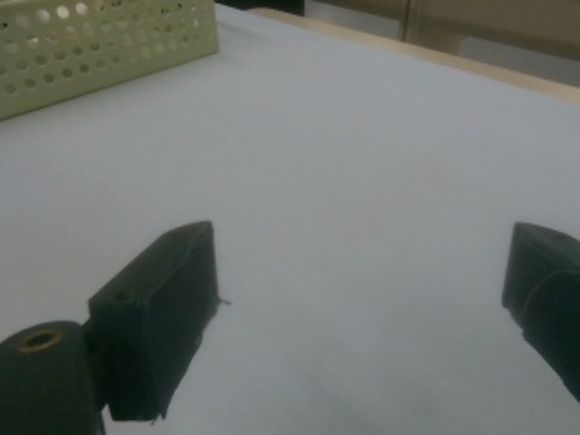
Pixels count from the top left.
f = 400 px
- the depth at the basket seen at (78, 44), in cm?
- 35.8 centimeters
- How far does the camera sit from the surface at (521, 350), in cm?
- 16.2 centimeters
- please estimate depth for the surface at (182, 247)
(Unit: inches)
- 3.3 inches
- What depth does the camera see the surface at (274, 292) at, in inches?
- 7.6 inches
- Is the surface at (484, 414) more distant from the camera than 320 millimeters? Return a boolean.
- false
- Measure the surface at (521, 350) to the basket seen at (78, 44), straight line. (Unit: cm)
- 40.3 centimeters
